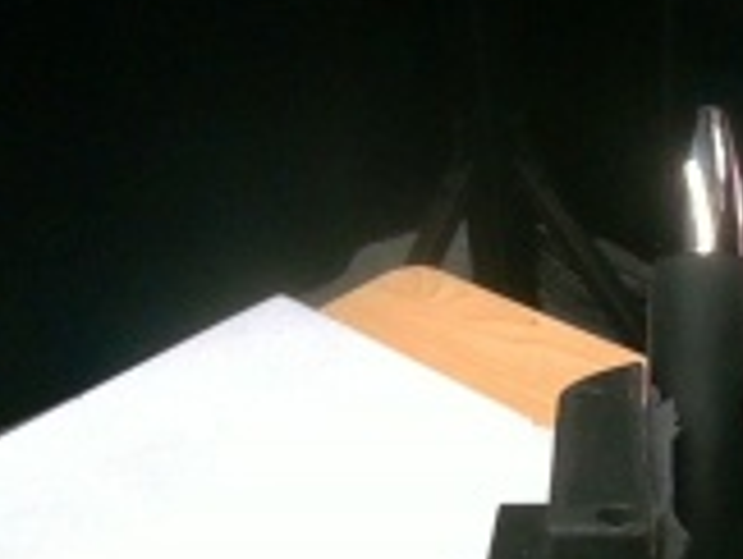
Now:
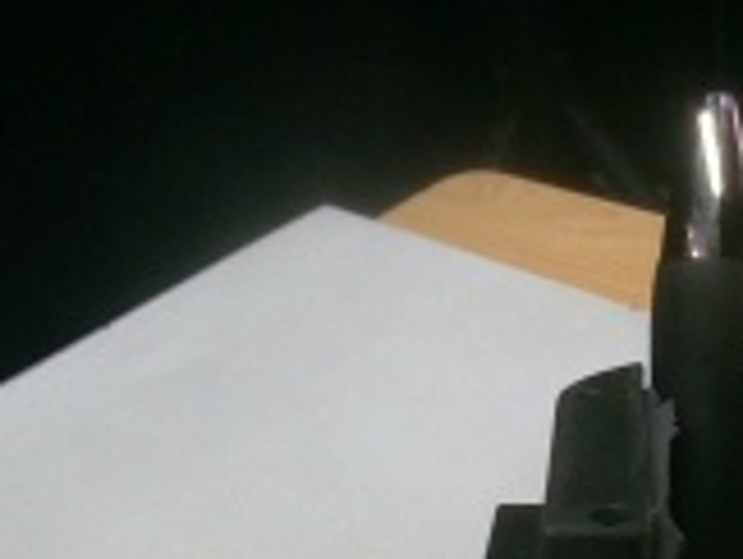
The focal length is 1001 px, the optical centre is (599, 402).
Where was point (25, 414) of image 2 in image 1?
[4, 477]
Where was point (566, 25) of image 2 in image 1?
[523, 84]
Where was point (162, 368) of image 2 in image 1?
[128, 443]
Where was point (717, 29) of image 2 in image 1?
[665, 103]
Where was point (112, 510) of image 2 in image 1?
out of view
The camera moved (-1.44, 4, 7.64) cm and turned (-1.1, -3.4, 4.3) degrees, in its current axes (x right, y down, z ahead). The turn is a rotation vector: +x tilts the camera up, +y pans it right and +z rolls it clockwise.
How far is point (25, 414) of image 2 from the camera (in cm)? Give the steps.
Match in image 1: (4, 477)
Lens distortion: small
Corrected for the turn = (4, 477) rotated by (1.1, 3.4, -4.3) degrees = (89, 496)
Shift in y = 496 - 414 = 82 px
Pixels from centre = 496 - 402 = 94 px
Depth = (focal length * move down - pixels from centre * move ahead) / shift = (1001 * 4 - 94 * 7.64) / 82 = (4004 - 718.16) / 82 = 3285.84 / 82 = 40.1 cm
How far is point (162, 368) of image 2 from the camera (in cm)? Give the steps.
Match in image 1: (128, 443)
Lens distortion: small
Corrected for the turn = (128, 443) rotated by (1.1, 3.4, -4.3) degrees = (203, 455)
Shift in y = 455 - 368 = 87 px
Pixels from centre = 455 - 402 = 53 px
Depth = (focal length * move down - pixels from centre * move ahead) / shift = (1001 * 4 - 53 * 7.64) / 87 = (4004 - 404.92) / 87 = 3599.08 / 87 = 41.4 cm
